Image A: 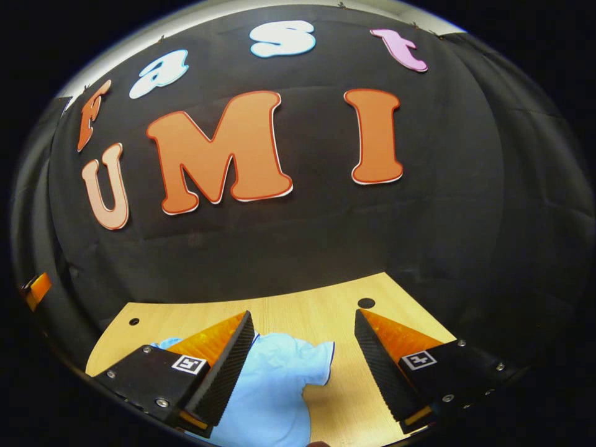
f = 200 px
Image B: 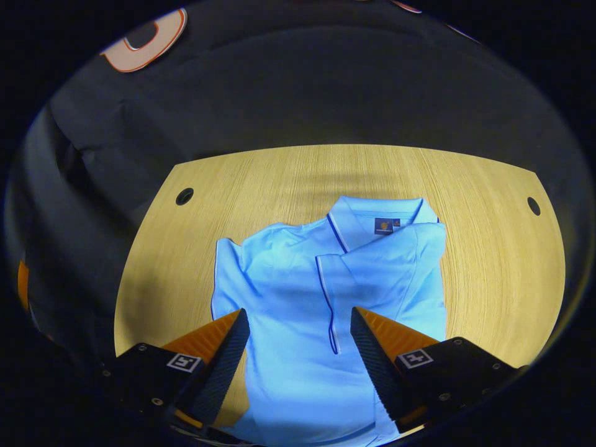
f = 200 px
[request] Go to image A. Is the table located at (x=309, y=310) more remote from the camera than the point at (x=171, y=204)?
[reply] yes
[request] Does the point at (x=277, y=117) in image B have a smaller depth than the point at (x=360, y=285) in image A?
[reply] yes
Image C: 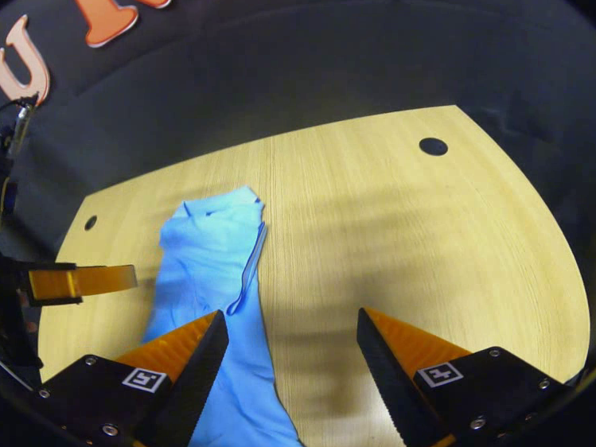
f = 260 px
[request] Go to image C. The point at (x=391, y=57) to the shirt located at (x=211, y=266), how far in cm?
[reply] 49.2
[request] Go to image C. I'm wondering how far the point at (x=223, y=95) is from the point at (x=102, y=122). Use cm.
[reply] 28.6
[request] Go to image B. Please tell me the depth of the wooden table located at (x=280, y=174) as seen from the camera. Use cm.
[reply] 38.7
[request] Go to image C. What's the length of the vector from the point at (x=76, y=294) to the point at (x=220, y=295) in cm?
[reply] 18.6
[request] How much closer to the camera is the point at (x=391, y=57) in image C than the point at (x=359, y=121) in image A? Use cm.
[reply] 10.2
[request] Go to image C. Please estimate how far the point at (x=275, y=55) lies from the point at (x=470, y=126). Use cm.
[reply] 40.4
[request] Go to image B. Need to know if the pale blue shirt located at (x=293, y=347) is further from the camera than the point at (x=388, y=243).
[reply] no
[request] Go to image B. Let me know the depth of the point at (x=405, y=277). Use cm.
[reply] 22.8
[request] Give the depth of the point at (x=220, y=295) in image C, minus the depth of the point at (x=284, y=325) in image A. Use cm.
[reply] -15.7
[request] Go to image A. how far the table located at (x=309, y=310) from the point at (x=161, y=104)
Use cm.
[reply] 77.3
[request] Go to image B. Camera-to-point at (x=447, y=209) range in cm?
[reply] 26.9
